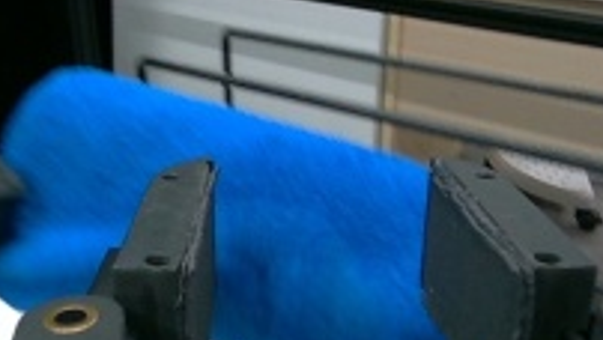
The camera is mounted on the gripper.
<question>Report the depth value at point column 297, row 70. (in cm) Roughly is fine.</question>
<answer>160 centimetres.</answer>
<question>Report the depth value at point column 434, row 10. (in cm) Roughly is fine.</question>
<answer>106 centimetres.</answer>
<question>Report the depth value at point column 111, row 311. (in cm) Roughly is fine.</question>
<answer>7 centimetres.</answer>
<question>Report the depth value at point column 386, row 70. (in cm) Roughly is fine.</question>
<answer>150 centimetres.</answer>
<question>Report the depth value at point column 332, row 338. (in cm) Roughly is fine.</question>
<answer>16 centimetres.</answer>
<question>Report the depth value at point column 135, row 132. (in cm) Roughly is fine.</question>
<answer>18 centimetres.</answer>
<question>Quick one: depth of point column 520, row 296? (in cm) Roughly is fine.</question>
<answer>7 centimetres.</answer>
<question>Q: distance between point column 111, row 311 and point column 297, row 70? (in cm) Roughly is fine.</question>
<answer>156 centimetres.</answer>
